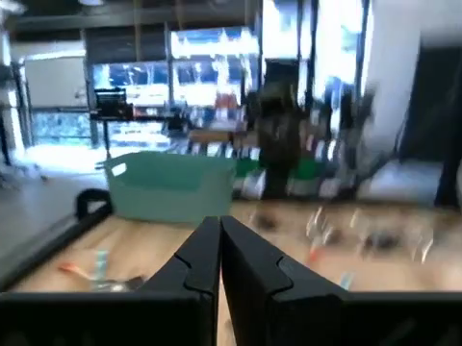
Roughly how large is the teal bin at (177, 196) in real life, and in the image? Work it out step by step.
Physical size ≈ 25.3 cm
Edges: (108, 183), (231, 193)
Size in pixels = √((231 - 108)² + (193 - 183)²) = 123 px
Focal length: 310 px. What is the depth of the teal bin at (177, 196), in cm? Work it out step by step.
Depth = focal length · physical size / size in pixels = 310 · 25.3 / 123 = 63.8 cm
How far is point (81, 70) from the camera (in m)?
4.45
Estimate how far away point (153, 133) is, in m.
4.51
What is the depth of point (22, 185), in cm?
394.6
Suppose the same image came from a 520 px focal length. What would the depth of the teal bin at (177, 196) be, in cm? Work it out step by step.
Depth = focal length · physical size / size in pixels = 520 · 25.3 / 123 = 107.0 cm
